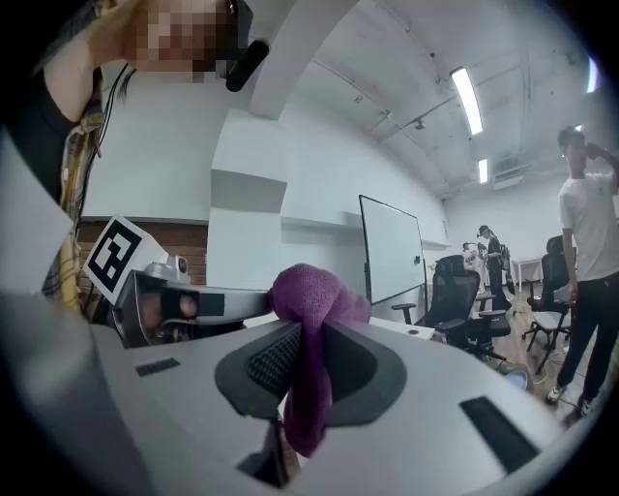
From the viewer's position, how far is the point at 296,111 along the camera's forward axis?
1194mm

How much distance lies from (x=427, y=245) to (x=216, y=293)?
352.4 centimetres

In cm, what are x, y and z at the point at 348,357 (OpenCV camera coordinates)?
(2.2, 6.6, 7.2)

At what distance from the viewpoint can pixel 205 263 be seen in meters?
0.75

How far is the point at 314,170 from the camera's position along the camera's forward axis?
1157 mm

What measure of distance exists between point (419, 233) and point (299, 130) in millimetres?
1908

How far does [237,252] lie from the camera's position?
29.35 inches

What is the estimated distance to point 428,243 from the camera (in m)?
2.51

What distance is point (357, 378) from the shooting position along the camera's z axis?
2.48 inches

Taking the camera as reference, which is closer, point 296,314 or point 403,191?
point 296,314

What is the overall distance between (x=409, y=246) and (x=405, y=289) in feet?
1.61

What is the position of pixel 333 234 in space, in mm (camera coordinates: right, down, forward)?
(199, -96, 1331)

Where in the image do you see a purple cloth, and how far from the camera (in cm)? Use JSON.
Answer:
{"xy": [308, 319], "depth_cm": 9.9}

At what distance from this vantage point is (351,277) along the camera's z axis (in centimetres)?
136.5

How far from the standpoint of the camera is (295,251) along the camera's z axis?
1116mm

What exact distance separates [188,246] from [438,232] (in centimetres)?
445.6

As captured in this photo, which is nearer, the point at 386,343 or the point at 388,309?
the point at 386,343

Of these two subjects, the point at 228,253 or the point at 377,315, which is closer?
the point at 228,253
